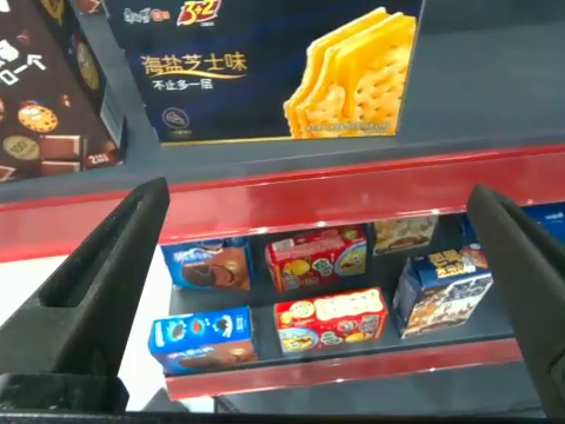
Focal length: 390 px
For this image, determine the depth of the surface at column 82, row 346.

Its depth is about 7.7 centimeters.

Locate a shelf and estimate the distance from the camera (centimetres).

column 383, row 177, 24.3 centimeters

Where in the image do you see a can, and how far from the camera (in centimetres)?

I don't see a can.

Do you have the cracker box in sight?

Yep.

